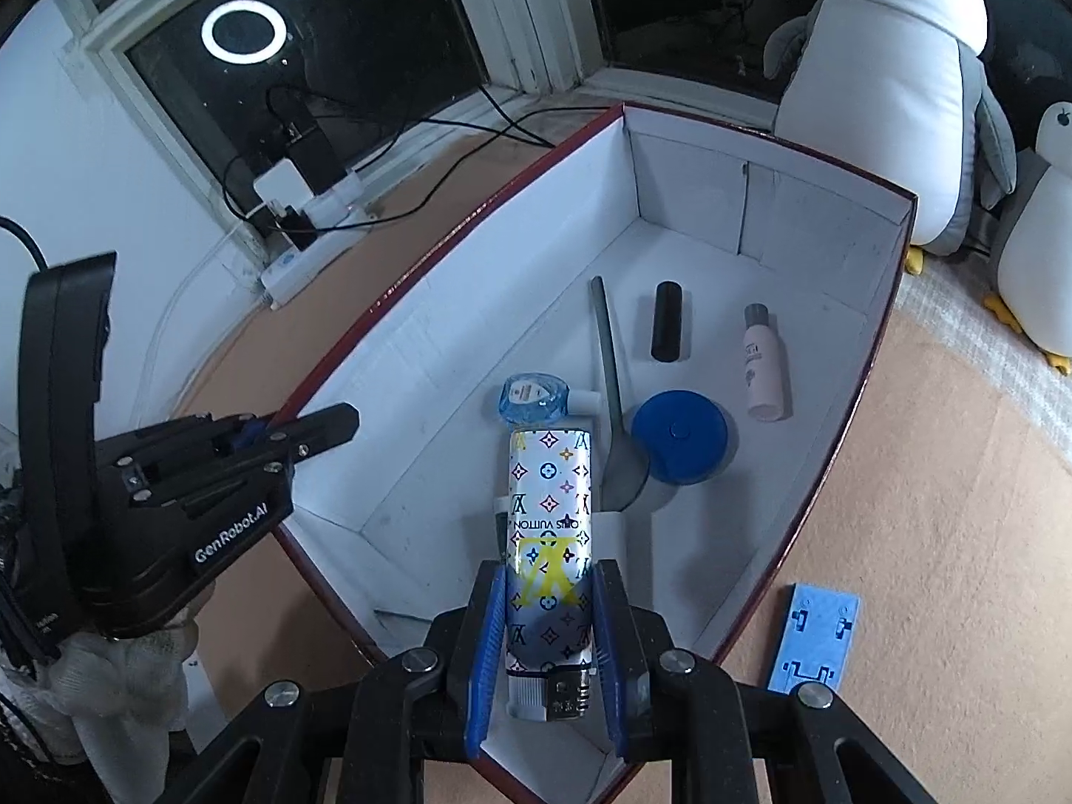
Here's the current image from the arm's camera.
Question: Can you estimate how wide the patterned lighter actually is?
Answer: 2.1 centimeters.

